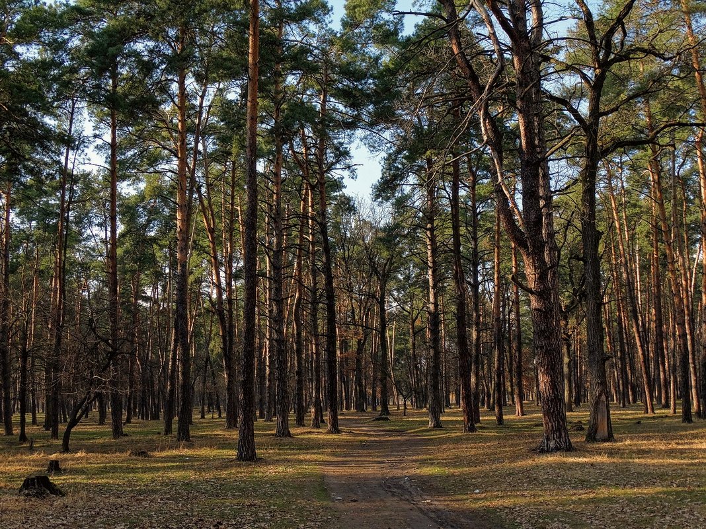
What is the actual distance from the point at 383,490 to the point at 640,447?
6.62 meters

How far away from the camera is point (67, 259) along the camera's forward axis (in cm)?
3384

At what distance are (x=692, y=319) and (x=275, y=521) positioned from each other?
23018 millimetres

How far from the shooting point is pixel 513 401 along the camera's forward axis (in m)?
52.8

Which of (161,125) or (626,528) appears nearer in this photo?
(626,528)

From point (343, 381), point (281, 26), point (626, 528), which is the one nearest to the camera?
point (626, 528)

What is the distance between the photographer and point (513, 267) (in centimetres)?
2731

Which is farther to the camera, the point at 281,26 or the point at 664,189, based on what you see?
the point at 664,189

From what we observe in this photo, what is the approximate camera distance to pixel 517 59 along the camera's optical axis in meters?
11.7

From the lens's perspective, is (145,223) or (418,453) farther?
(145,223)

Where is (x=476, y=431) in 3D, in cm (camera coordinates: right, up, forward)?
(473, -638, 1944)

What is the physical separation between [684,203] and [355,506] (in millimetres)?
23195

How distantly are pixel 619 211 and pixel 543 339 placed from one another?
22785 millimetres

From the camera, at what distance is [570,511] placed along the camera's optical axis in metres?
7.11

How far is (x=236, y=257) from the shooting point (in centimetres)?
3547

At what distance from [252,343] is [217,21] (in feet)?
31.4

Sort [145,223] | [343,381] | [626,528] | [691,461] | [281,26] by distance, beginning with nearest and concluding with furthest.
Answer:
1. [626,528]
2. [691,461]
3. [281,26]
4. [145,223]
5. [343,381]

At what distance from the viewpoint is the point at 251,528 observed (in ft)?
22.8

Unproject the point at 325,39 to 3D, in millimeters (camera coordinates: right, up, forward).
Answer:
(-967, 7943, 17953)

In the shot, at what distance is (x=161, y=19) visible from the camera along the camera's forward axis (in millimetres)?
14500

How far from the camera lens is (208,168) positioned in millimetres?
25344

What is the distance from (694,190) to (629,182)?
11.4ft

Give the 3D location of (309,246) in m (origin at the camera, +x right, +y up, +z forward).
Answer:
(-2.34, 0.97, 27.58)
